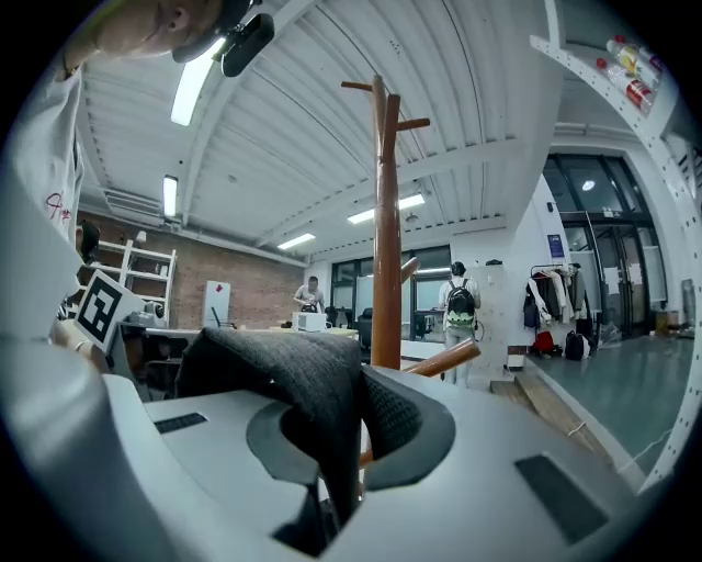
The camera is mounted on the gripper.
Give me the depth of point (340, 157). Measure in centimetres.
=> 178.3 cm, roughly.
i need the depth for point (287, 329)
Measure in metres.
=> Roughly 2.391 m from the viewpoint.
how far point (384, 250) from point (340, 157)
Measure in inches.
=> Estimated: 87.7 in.
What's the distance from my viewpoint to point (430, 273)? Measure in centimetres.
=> Maybe 369.4 cm.
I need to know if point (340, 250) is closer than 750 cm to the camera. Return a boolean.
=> true
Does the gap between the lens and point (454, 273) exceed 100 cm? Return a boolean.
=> true
